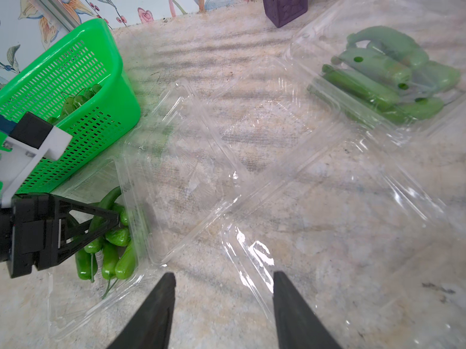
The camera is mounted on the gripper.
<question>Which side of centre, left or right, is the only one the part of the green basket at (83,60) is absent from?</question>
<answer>right</answer>
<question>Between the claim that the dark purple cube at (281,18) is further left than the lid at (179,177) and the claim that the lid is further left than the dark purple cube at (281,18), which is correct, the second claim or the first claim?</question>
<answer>the second claim</answer>
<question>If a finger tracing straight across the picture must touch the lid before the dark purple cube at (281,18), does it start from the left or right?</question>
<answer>left</answer>
